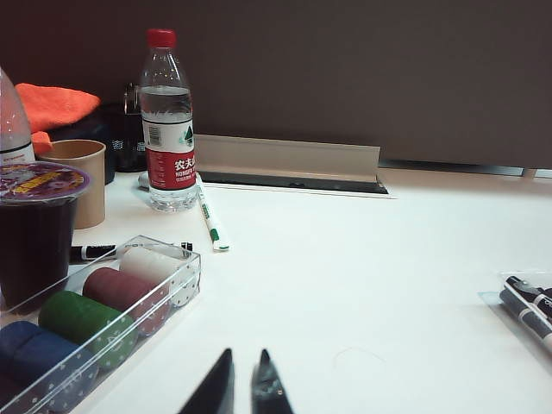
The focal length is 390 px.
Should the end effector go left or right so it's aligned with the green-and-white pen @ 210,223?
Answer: Going by the photo, left.
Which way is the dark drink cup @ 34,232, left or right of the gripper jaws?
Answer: left
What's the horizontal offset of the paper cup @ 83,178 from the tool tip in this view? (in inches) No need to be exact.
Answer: I'd say 7 inches to the left.
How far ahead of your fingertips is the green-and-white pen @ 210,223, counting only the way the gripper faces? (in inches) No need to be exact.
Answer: Around 14 inches forward.
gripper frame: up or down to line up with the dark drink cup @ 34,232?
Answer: For pointing at the dark drink cup @ 34,232, the required vertical shift in the tool frame is down.
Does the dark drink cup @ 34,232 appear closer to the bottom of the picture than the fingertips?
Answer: No.
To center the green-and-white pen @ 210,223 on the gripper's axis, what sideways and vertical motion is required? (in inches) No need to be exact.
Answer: It's 3 inches to the left and 7 inches down.
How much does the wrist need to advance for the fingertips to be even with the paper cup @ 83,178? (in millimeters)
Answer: Something like 243 millimeters.
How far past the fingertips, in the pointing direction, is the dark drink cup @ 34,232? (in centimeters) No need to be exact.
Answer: Roughly 19 centimeters.
